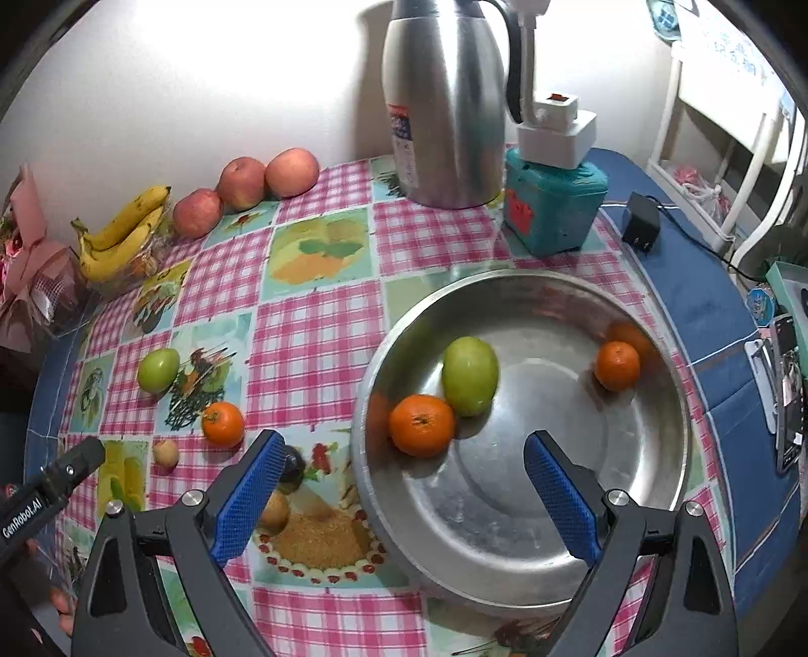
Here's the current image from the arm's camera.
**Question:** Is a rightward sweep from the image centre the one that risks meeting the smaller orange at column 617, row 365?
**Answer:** Yes

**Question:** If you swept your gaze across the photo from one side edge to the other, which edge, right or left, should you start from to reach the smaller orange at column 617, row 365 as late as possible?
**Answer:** Left

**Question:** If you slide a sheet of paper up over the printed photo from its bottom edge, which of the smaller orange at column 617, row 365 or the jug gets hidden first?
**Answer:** The smaller orange

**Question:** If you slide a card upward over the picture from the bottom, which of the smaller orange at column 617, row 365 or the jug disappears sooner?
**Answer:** The smaller orange

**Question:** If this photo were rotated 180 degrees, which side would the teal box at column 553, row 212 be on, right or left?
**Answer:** Left

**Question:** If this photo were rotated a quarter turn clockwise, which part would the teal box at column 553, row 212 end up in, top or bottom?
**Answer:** Bottom

